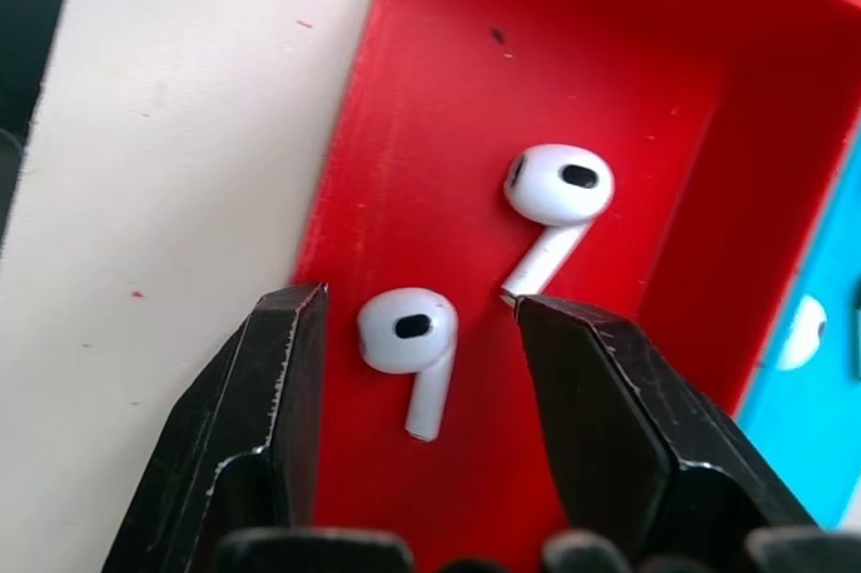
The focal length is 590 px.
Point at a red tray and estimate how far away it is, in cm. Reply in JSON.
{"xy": [659, 110], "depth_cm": 11.0}
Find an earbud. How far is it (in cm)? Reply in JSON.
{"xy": [411, 337], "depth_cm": 9.7}
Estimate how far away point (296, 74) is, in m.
0.101
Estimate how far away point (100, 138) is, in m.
0.098
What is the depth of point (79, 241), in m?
0.099
